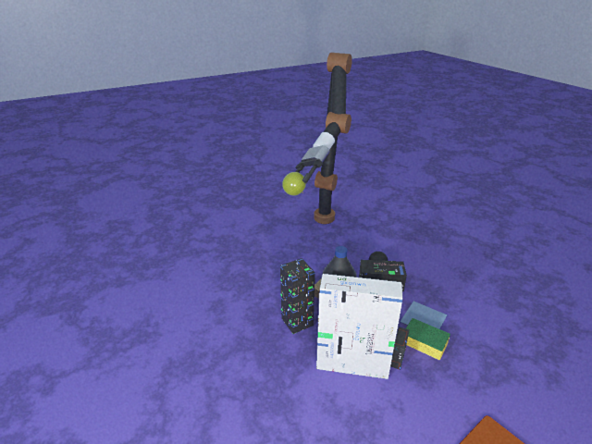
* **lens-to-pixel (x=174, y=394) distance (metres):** 1.06
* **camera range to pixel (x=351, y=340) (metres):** 1.04
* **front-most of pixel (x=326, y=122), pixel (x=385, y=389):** pixel (x=385, y=389)
